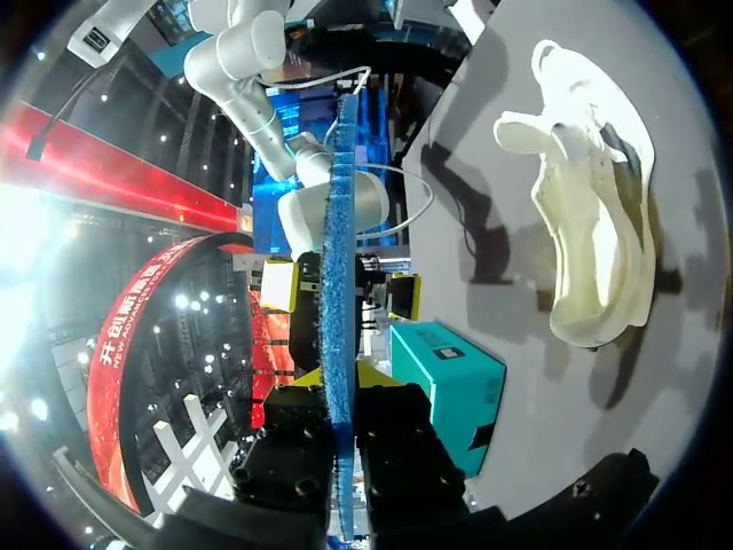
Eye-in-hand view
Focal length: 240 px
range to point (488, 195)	15.2 inches
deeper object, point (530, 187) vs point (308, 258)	point (530, 187)
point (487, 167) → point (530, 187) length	5.0 inches
